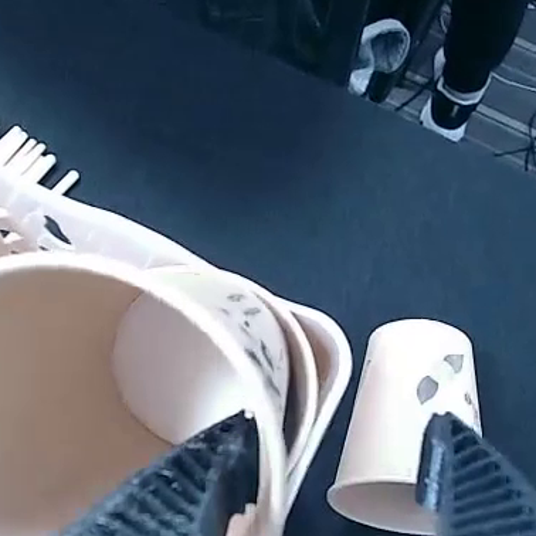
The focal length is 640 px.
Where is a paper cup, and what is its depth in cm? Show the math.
Location: (419, 360)
Edges: (385, 530), (441, 323)
Span in the image = √((441 − 385)² + (530 − 323)²) = 214 px
Actual span ≈ 10.1 cm
Distance from the camera = focal length × actual span ÷ span in the image = 640 × 10.1 ÷ 214 = 30.2 cm
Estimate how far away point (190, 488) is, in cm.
10.7
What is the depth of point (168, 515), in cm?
10.0
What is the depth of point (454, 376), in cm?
29.2
